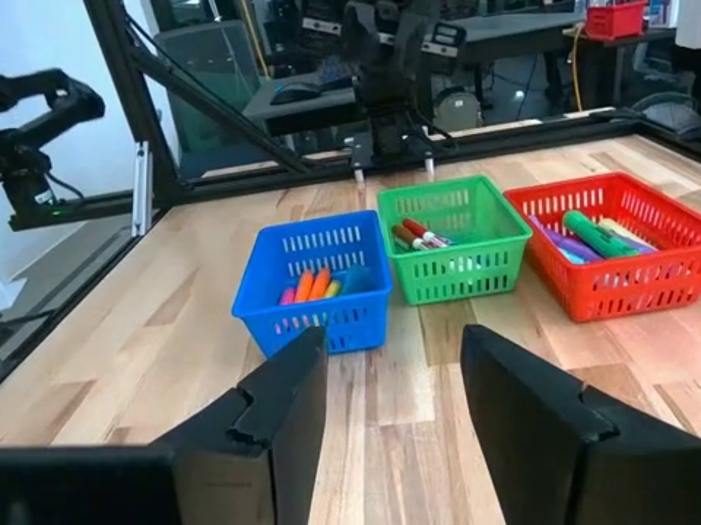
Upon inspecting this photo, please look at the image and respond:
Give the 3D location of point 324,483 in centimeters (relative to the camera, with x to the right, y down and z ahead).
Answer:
(-1.4, 12.1, 25.9)

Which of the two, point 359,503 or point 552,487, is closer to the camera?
point 552,487

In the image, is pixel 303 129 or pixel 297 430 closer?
pixel 297 430

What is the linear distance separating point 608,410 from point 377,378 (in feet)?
0.880

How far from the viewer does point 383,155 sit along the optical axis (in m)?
0.730

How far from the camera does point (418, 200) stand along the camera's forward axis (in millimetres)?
481

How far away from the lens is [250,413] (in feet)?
0.219

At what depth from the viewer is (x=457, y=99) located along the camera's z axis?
224.9 cm

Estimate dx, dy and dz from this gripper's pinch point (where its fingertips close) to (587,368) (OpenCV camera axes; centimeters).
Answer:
(14.0, 4.8, 19.1)

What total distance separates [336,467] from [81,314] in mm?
356

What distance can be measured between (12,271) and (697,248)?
109.24 inches

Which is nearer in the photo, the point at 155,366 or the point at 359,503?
the point at 359,503

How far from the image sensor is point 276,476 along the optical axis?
0.209ft

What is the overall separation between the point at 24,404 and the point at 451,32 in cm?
55.0

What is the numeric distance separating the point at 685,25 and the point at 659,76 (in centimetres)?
223.4

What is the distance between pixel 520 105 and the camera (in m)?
2.458

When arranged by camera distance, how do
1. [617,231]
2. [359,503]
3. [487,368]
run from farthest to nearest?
[617,231], [359,503], [487,368]

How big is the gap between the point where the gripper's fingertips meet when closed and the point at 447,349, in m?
0.243

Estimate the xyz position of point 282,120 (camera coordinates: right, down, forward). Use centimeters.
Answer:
(-14.4, -30.3, 101.2)

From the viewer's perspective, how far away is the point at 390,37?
52.1cm

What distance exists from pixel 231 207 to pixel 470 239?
0.390 m

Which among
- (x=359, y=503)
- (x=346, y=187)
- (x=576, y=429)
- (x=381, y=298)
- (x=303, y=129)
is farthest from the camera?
(x=303, y=129)

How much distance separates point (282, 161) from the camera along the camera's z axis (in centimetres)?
78.4

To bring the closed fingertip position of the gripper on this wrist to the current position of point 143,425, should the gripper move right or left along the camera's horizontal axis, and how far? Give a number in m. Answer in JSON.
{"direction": "left", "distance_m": 0.152}

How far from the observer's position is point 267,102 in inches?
43.77

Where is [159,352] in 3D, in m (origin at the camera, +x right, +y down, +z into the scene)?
(-0.162, 0.076, 0.402)

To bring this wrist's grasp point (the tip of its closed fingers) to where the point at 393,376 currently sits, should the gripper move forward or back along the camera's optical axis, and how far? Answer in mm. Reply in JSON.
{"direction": "forward", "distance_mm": 215}
